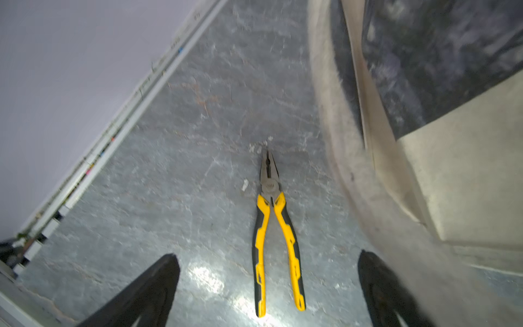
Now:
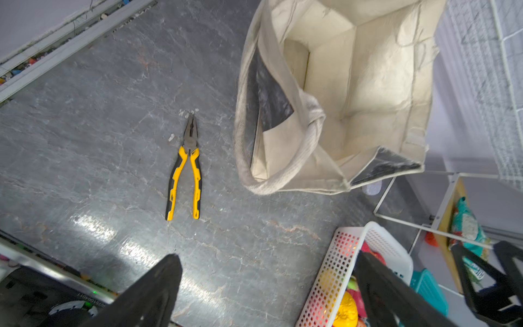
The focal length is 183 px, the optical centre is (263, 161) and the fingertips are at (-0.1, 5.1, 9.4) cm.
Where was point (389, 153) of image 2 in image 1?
out of view
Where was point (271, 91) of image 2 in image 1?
[415, 50]
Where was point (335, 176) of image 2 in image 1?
out of view
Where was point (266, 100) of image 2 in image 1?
[395, 76]
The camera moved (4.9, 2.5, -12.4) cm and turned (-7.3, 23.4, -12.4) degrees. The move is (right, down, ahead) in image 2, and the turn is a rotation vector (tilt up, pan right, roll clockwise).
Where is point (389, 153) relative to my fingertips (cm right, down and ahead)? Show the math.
In image 1: out of view, so can't triangulate
Estimated depth ≈ 21.7 cm
Right of the camera ≈ 14.9 cm
Down from the camera ≈ -0.8 cm
Offset = (right, down, depth) − fingertips = (14.9, -0.8, 21.7) − (-0.1, 5.1, 9.4) = (15.0, -5.9, 12.3) cm
If I closed now, would that point be between the fingertips? no
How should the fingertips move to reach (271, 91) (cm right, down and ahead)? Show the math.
In image 1: (415, 50)
Lens distortion: small
With the camera's turn undone = (415, 50) rotated by (7.3, -23.4, 12.4) degrees = (340, 69)
Parallax in x = 340 − 271 = 69 px
Pixels from centre = 340 − 263 = 77 px
Depth = (focal length × move right − pixels from centre × move ahead) / parallax = (183 × 4.9 − 77 × (-12.4)) / 69 = (896.7 − (-954.8)) / 69 = 1851.5 / 69 = 26.8 cm
Right of the camera ≈ 1.2 cm
Down from the camera ≈ -9.5 cm
Offset = (right, down, depth) − fingertips = (1.2, -9.5, 26.8) − (-0.1, 5.1, 9.4) = (1.3, -14.6, 17.4) cm
If I closed now, would that point be between the fingertips? no
